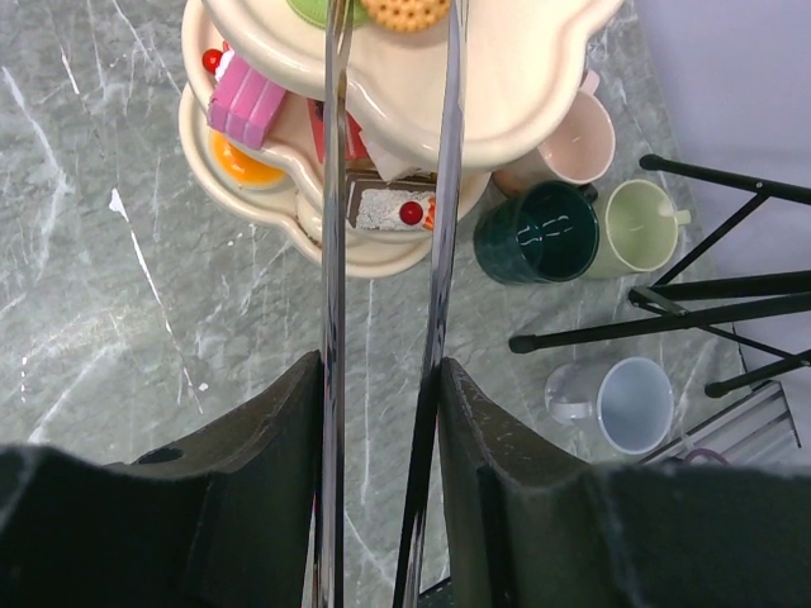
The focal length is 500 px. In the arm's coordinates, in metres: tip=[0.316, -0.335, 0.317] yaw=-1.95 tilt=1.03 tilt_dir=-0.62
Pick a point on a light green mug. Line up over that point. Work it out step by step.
Light green mug: at (640, 221)
Going straight down, the gripper lands at: (271, 359)
Gap right in the image ≈ 0.342 m
Gap up in the image ≈ 0.142 m
Image right, in the arm's axes = (cos(yaw), sin(yaw)) = (cos(-1.95), sin(-1.95)) = (-0.370, -0.929)
Image up, in the arm's axes = (-sin(yaw), cos(yaw)) = (0.929, -0.370)
Move = gap right × image right + gap up × image up = 0.342 × (-0.370, -0.929) + 0.142 × (0.929, -0.370) = (0.005, -0.370) m
Target = tip + move = (0.316, -0.335) + (0.005, -0.370) = (0.321, -0.705) m
Distance to move = √(0.005² + (-0.370)²) = 0.370 m
Already lined up (within 0.02 m)? 0.370 ≥ 0.02, so no
